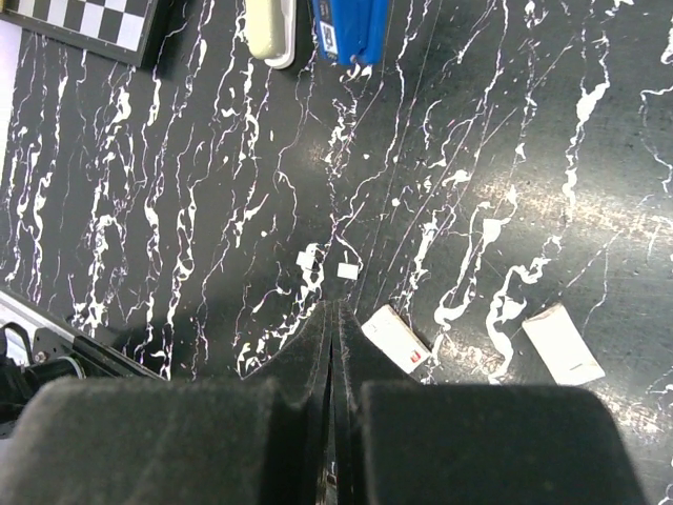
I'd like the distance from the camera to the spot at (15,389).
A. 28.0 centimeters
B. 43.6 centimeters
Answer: B. 43.6 centimeters
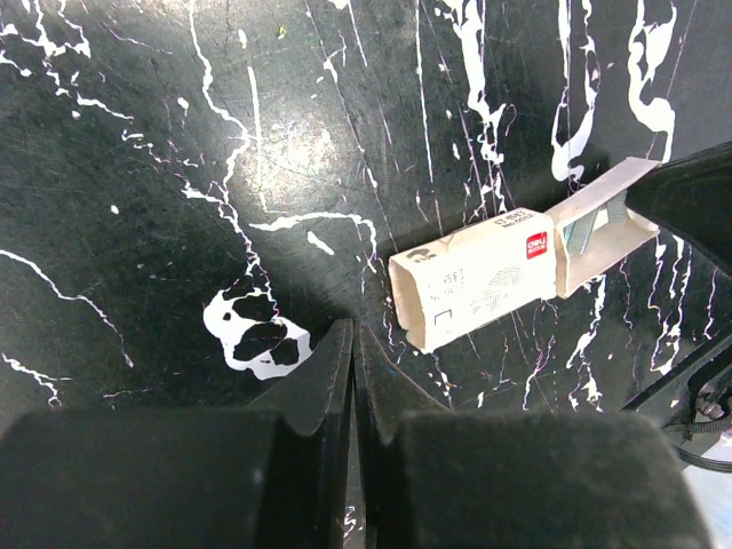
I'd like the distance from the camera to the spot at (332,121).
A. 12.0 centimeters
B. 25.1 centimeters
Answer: A. 12.0 centimeters
